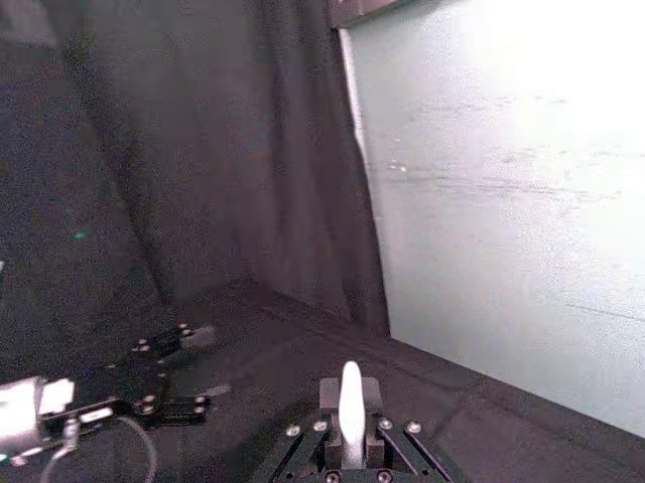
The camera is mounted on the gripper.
lens-to-point at (188, 242) distance: 81.7cm.
lens-to-point at (283, 388) distance: 49.5cm.
lens-to-point at (431, 44) distance: 68.7cm.
lens-to-point at (287, 203) distance: 88.4cm.
lens-to-point at (350, 303) distance: 96.4cm.
lens-to-point at (261, 439) distance: 42.2cm.
the point at (77, 78) → the point at (261, 439) length: 63.5cm.
